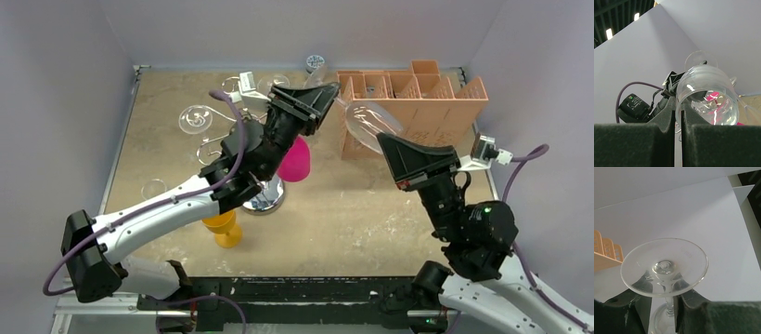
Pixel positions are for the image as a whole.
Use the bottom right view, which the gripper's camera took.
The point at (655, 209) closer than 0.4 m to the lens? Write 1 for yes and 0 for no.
0
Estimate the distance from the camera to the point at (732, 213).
approx. 0.771 m
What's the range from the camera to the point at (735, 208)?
approx. 0.776 m
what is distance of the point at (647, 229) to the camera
approx. 0.739 m
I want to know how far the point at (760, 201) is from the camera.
approx. 2.145 m
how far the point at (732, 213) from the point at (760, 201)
approx. 1.776 m
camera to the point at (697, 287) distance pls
approx. 0.701 m
